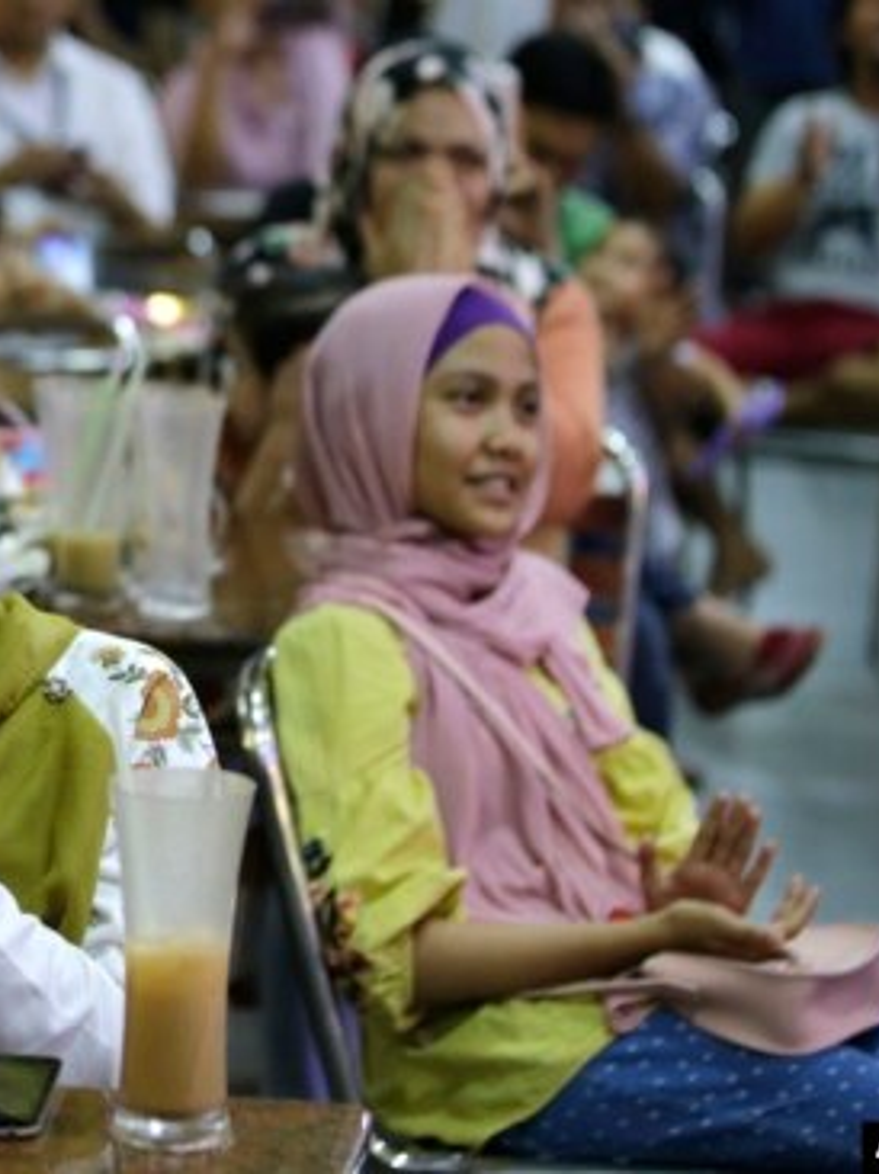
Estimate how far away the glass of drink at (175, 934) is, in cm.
314.2
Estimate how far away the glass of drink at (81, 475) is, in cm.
632.1
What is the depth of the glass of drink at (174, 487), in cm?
624.4
